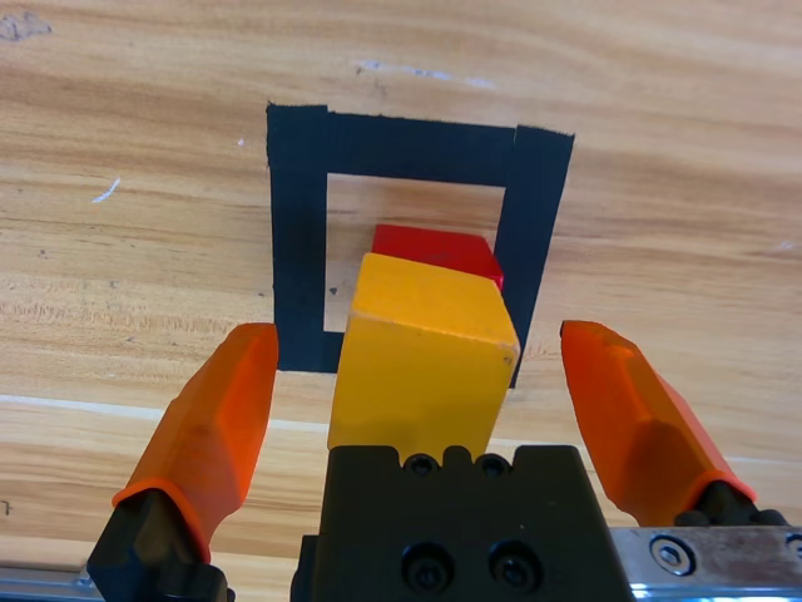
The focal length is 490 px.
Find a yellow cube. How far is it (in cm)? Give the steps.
Position in the image: (427, 358)
Opposite edges: (343, 348), (509, 382)
Size in pixels = √((509 - 343)² + (382 - 348)²) = 169 px
Physical size ≈ 3.8 cm
Depth = focal length · physical size / size in pixels = 490 · 3.8 / 169 = 11.0 cm
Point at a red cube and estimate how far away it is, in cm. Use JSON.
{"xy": [437, 248], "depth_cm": 16.3}
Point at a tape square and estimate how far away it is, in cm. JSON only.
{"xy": [414, 133], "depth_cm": 16.4}
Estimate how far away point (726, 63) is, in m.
0.15
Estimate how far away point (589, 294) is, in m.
0.19
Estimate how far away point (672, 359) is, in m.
0.20
